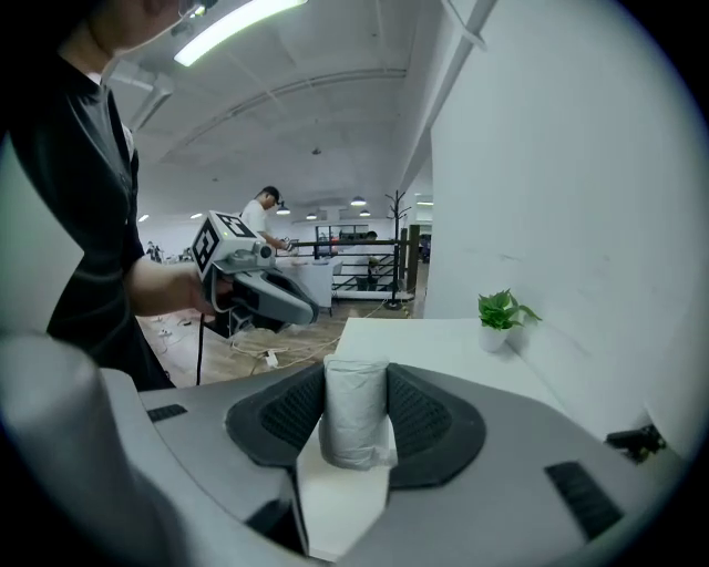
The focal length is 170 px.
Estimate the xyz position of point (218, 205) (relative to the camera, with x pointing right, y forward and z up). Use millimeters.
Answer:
(-4425, 4168, 2448)

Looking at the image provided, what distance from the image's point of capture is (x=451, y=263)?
1.036 m

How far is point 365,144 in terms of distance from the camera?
3.508 m

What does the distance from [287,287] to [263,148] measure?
4.953m

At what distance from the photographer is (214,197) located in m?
4.038

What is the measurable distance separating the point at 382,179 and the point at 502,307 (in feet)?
18.682

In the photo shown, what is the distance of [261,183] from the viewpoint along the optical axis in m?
4.650

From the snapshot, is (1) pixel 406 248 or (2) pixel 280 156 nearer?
(1) pixel 406 248

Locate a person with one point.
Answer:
(264,216)

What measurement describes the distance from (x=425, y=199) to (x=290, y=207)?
436.0 centimetres

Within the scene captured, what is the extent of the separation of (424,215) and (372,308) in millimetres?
3495

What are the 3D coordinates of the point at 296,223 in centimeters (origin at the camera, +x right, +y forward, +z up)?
(-211.0, 545.9, 204.6)

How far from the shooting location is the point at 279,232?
5589 millimetres

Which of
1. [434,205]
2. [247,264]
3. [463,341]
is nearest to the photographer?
[247,264]

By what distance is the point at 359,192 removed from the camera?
16.484 feet

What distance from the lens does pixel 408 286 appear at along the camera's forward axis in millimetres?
2869

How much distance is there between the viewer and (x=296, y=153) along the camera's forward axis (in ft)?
12.053

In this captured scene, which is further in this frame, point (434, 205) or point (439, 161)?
point (434, 205)
